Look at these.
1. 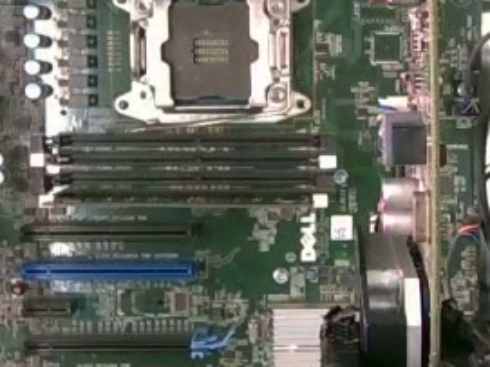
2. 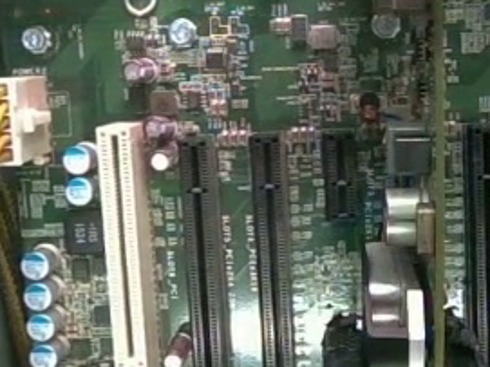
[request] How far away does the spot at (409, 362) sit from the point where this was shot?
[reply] 13.1 cm
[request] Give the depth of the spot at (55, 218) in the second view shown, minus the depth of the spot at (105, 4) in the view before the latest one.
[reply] -16.5 cm
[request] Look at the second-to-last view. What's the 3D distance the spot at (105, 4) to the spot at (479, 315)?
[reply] 26.2 cm
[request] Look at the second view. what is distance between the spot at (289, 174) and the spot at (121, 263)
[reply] 5.3 cm
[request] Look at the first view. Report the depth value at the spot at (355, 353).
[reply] 13.4 cm
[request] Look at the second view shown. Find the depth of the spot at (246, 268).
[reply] 21.6 cm
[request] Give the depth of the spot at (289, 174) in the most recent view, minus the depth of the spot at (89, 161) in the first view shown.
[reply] -18.5 cm
